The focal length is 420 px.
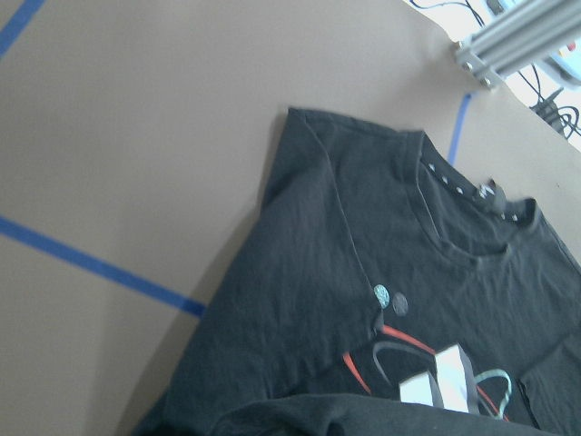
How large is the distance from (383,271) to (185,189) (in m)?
0.195

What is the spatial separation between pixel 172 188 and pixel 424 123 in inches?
11.26

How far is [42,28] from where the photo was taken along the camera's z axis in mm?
299

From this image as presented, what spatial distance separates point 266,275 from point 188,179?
96 mm

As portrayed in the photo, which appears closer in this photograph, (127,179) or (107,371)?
(107,371)

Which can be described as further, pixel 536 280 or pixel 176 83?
pixel 536 280

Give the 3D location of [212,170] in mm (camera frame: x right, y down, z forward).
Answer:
(-63, -40, 338)

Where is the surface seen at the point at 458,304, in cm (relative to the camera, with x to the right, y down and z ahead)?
(17.2, 8.6, 43.2)

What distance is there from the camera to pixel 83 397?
10.52 inches

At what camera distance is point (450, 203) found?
452 mm

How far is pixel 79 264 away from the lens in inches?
11.06

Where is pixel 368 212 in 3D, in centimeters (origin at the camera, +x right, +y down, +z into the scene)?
(7.3, -0.8, 40.0)

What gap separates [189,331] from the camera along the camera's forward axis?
305 millimetres

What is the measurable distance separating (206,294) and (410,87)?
12.40 inches

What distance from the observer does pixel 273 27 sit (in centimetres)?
39.3

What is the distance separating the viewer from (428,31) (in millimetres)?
491

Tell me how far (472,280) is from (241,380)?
0.272m

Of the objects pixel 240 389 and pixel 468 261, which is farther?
pixel 468 261

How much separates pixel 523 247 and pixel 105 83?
470 millimetres

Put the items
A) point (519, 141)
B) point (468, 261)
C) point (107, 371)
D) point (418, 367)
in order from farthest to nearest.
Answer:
point (519, 141) → point (468, 261) → point (418, 367) → point (107, 371)

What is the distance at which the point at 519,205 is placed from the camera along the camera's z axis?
0.510 m

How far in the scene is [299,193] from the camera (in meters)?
0.364

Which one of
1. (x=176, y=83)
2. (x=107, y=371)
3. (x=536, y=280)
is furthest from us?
(x=536, y=280)
